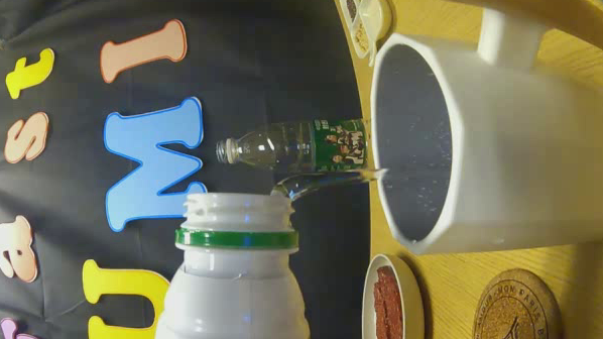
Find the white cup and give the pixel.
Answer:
[516, 145]

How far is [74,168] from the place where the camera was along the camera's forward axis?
31.04 inches

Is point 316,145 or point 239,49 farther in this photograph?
point 239,49

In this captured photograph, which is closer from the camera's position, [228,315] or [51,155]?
[228,315]

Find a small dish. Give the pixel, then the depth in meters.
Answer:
(392,327), 0.288 meters

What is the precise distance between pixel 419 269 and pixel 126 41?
1013mm

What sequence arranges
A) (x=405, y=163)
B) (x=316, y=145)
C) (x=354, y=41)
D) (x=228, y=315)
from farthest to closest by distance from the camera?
(x=354, y=41), (x=316, y=145), (x=405, y=163), (x=228, y=315)

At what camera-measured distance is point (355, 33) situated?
0.55m

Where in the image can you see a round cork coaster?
[516, 335]

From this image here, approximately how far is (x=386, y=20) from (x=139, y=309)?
0.86 m

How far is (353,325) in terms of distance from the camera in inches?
25.61

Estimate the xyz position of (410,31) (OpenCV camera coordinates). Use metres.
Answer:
(0.122, -0.175, 0.313)

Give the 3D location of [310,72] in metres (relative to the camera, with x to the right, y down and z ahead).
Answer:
(0.031, -0.280, 0.796)

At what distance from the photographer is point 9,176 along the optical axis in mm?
805

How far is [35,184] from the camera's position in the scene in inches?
31.06

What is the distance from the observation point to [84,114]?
32.27 inches

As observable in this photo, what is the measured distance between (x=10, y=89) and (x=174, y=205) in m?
0.92

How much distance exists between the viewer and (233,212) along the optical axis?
0.299 feet

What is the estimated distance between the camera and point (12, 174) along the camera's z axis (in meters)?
0.81

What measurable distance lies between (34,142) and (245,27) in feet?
2.50
